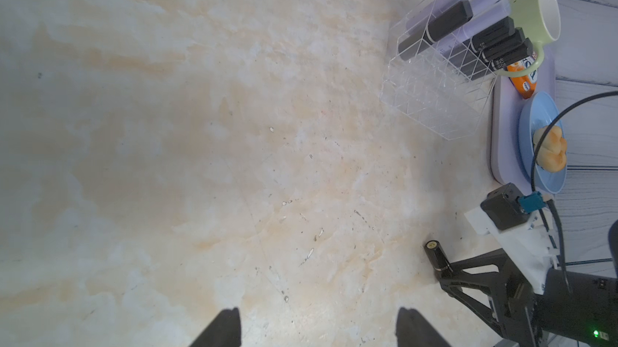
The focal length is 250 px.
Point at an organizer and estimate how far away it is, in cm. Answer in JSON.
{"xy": [427, 88], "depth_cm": 34.8}
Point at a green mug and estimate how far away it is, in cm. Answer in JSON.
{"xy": [535, 5], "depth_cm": 32.2}
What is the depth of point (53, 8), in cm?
15.3
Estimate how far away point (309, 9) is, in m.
0.255
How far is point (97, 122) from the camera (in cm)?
15.9
